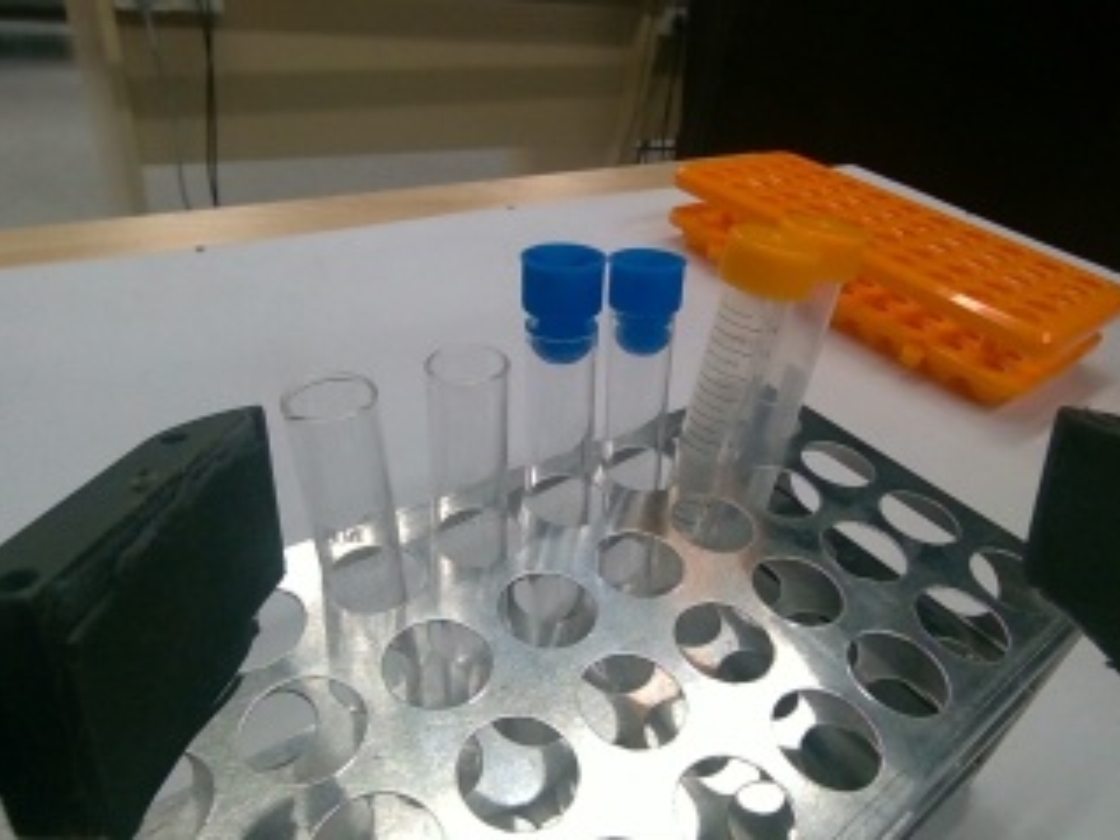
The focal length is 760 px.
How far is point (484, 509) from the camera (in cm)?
14.8
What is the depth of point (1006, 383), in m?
0.36
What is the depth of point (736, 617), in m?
0.15
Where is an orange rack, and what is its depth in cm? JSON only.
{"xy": [981, 309], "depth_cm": 36.6}
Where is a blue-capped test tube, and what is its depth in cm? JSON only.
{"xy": [645, 267], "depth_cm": 15.6}
